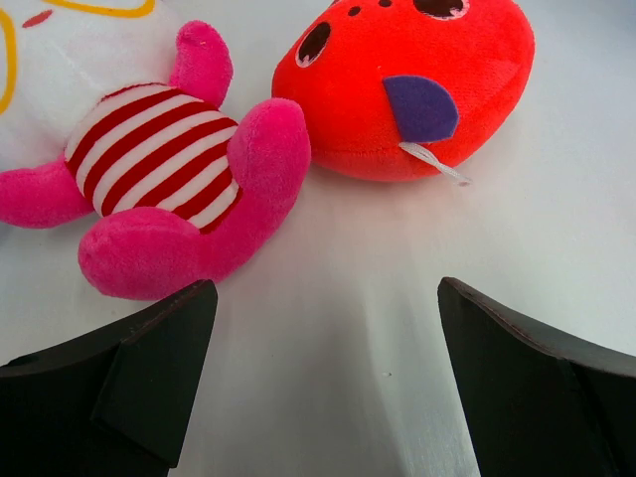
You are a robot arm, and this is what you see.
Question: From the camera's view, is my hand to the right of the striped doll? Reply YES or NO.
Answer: YES

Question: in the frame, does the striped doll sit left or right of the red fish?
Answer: left

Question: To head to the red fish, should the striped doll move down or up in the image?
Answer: up

